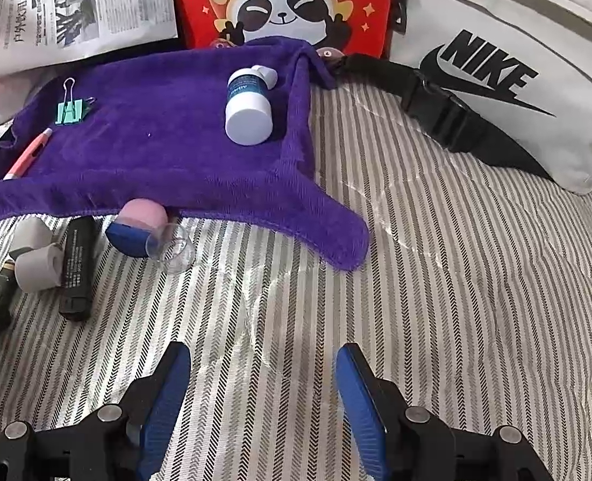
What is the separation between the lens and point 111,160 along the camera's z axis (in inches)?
9.77

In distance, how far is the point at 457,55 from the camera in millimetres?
256

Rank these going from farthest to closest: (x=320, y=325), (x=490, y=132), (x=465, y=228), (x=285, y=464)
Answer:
1. (x=490, y=132)
2. (x=465, y=228)
3. (x=320, y=325)
4. (x=285, y=464)

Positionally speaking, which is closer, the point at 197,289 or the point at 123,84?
the point at 197,289

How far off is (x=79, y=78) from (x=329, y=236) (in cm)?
37.6

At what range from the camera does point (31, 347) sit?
0.155 m

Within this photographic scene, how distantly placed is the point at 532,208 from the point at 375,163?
14.8 cm

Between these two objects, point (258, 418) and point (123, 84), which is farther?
point (123, 84)

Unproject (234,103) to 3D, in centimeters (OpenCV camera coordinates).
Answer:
(-4.5, -10.6, 23.6)

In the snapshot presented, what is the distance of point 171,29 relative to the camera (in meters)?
0.291

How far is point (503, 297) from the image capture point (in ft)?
0.603

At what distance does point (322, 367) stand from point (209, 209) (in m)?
0.118

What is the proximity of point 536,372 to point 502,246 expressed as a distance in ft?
0.300

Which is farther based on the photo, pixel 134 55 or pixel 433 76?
pixel 134 55

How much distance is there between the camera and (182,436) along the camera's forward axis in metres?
0.135

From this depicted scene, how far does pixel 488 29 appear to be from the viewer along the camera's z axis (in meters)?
0.216

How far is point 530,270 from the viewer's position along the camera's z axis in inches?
7.75

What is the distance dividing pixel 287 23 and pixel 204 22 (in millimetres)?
90

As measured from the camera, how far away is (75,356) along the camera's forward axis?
0.155 meters

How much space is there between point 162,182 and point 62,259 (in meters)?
0.087

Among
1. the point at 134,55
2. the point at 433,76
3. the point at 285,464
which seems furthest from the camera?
the point at 134,55

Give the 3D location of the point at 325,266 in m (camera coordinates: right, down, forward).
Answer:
(0.017, 0.015, 0.193)

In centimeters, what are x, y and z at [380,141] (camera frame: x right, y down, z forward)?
(7.3, -8.5, 27.0)
